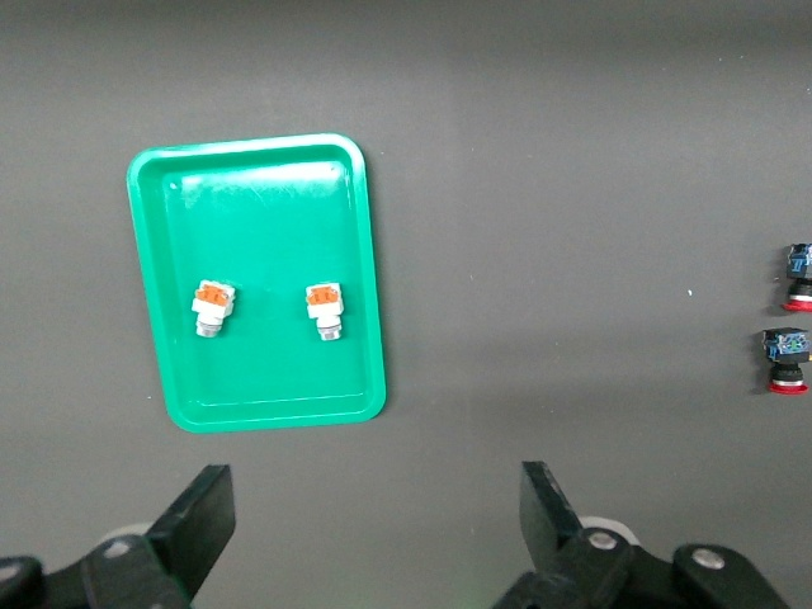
[request] Distance of the green tray located at (260, 216) from the lens?
[reply] 572 mm
[request] How wide does the green tray located at (260, 216) measure?
[reply] 265 mm
